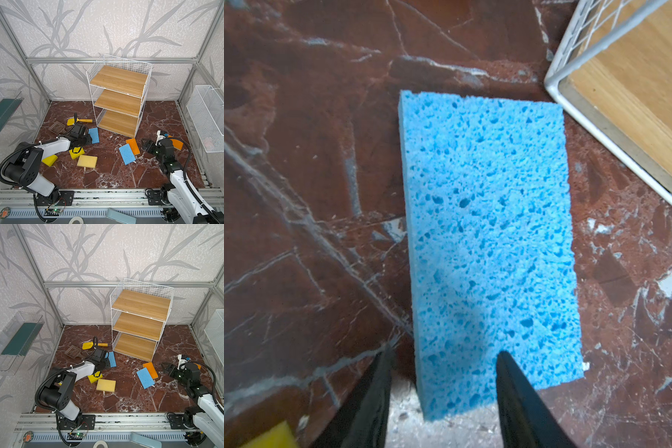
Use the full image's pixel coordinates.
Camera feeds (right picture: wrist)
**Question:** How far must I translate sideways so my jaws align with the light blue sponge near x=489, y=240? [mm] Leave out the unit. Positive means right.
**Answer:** +21

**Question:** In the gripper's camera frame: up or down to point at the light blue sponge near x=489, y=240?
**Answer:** up

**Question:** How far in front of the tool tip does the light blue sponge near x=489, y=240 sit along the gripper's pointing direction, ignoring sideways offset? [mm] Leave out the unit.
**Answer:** 33

